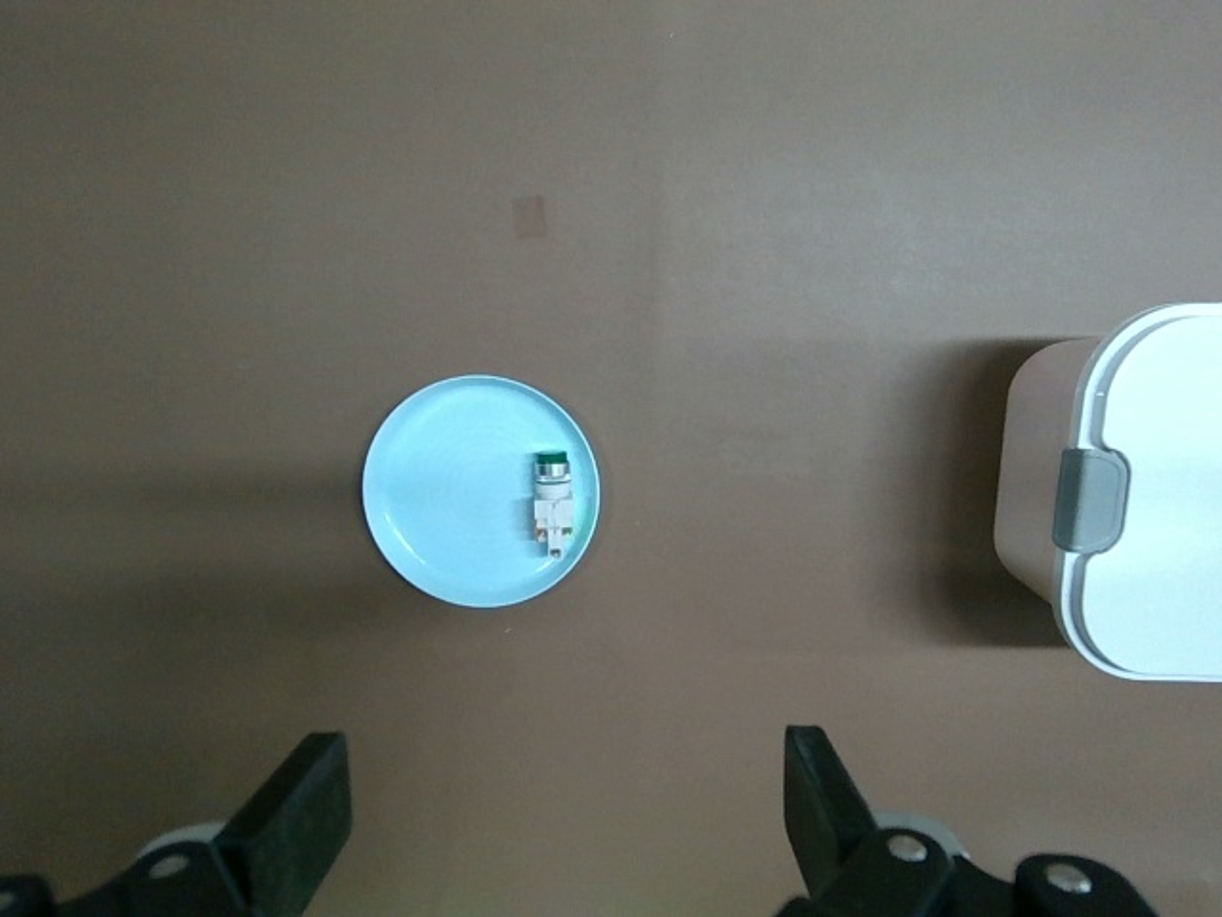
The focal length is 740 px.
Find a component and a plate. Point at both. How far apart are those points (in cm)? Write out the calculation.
Component: pixel (548, 503), depth ≈ 56.4 cm
Plate: pixel (449, 499), depth ≈ 59.1 cm
Difference across the image ≈ 8.2 cm
Depth difference = 59.1 - 56.4 = 2.7 cm
Distance = √(difference across the image² + depth difference²) = √(8.2² + 2.7²) = 8.6 cm
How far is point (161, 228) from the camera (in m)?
0.558
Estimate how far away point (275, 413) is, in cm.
58.2
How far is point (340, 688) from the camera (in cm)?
61.8
